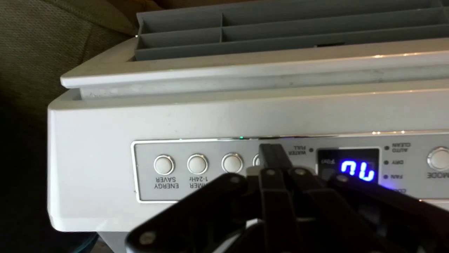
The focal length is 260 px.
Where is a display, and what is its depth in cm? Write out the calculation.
Pixel: (354, 162)
Endpoints: (317, 164), (378, 165)
Span in the image = √((378 - 317)² + (165 - 164)²) = 61 px
Actual span ≈ 4.0 cm
Distance from the camera = focal length × actual span / span in the image = 260 × 4.0 / 61 = 17.0 cm
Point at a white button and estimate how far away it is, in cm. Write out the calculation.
Pixel: (164, 164)
Endpoints: (153, 164), (174, 164)
Span in the image = 174 - 153 = 21 px
Actual span ≈ 1.6 cm
Distance from the camera = focal length × actual span / span in the image = 260 × 1.6 / 21 = 19.8 cm
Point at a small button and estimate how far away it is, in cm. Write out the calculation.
Pixel: (231, 161)
Endpoints: (221, 163), (242, 163)
Span in the image = 242 - 221 = 21 px
Actual span ≈ 1.5 cm
Distance from the camera = focal length × actual span / span in the image = 260 × 1.5 / 21 = 18.6 cm
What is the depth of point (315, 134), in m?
0.177
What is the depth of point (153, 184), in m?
0.197
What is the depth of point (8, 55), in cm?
30.8
